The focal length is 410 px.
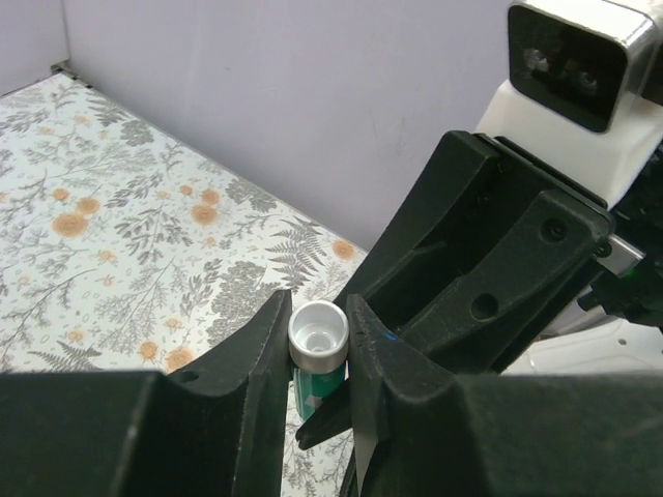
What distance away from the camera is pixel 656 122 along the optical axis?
12.8cm

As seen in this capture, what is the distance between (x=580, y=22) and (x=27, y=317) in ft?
1.809

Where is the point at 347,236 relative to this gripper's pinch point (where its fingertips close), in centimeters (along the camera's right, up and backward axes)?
(4.6, 4.7, -60.6)

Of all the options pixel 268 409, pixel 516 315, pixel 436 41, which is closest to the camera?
pixel 268 409

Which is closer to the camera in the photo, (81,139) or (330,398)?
(330,398)

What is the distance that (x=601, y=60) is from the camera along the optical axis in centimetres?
11.5

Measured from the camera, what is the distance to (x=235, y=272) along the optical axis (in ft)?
1.960

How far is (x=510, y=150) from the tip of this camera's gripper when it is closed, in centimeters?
9.0

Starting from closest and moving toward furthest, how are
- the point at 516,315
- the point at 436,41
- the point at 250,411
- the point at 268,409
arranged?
the point at 250,411 → the point at 268,409 → the point at 516,315 → the point at 436,41

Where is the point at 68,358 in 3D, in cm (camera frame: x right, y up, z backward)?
(-28.4, -11.9, -44.8)

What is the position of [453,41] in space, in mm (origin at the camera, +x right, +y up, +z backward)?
(160, 260, -497)

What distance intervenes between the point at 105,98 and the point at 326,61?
411 millimetres

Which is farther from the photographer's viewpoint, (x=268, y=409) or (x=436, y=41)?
(x=436, y=41)

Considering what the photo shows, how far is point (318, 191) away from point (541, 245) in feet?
1.966

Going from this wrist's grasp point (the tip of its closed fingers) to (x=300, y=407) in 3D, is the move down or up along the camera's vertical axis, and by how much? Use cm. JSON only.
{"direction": "down", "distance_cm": 4.0}

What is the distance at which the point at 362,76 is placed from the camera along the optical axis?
0.564 m

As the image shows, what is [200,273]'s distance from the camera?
57.4cm

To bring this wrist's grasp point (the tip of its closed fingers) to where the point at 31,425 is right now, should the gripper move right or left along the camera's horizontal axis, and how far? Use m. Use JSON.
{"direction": "left", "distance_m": 0.021}

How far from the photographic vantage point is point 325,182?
2.289 feet

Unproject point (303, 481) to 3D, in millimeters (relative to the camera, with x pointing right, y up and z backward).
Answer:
(-23, -265, -465)

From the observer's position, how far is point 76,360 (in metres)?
0.449

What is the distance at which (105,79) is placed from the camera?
72.5 centimetres

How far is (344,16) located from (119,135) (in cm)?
40.9

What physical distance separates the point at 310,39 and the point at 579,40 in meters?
0.507

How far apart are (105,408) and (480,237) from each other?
0.153 m

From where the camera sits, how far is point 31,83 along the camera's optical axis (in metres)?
0.674

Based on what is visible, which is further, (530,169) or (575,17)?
(530,169)
